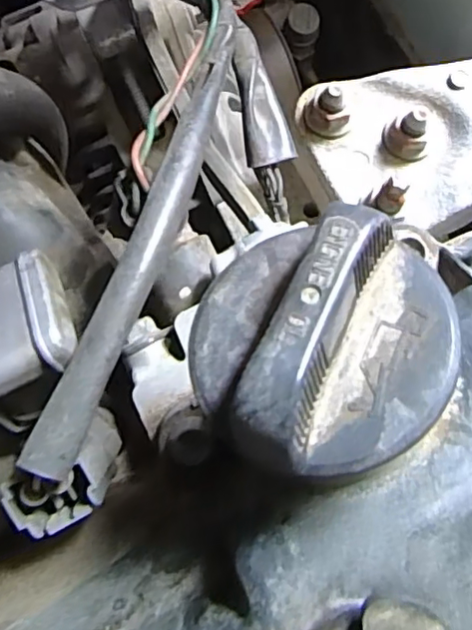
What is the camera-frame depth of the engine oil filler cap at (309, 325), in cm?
9.8
